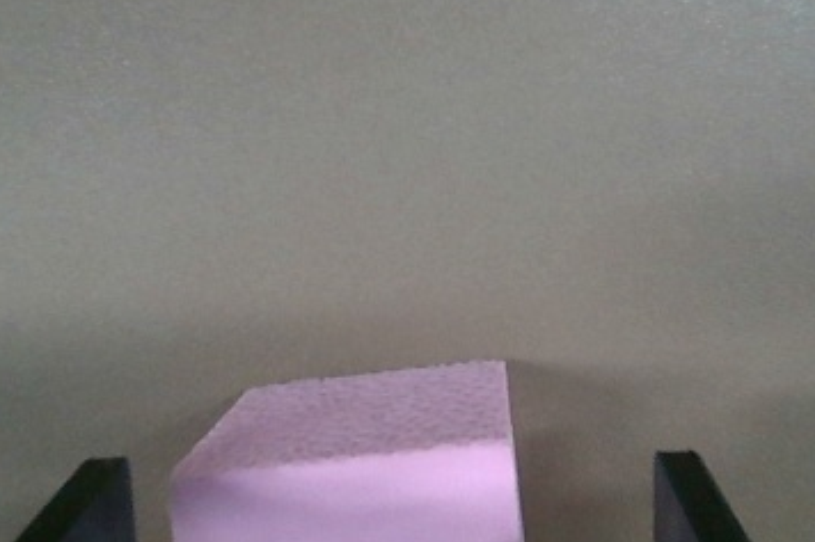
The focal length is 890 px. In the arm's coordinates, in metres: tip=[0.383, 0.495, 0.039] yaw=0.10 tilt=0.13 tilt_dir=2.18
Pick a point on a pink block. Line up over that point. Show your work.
Pink block: at (349, 508)
Spot straight below the gripper: (398, 465)
Offset right in the picture ~ -0.006 m
Offset up in the picture ~ 0.000 m
Picture right, in the arm's axes = (cos(yaw), sin(yaw)) = (cos(0.10), sin(0.10)) = (0.995, 0.100)
Picture up, in the arm's axes = (-sin(yaw), cos(yaw)) = (-0.100, 0.995)
Move = offset right * picture right + offset up * picture up = -0.006 * (0.995, 0.100) + 0.000 * (-0.100, 0.995) = (-0.006, -0.001) m
Target = tip + move = (0.383, 0.495) + (-0.006, -0.001) = (0.377, 0.494) m
Distance to move = sqrt((-0.006)**2 + (-0.001)**2) = 0.006 m
Lined up to begin with (within 0.02 m)? 0.006 < 0.02, so yes
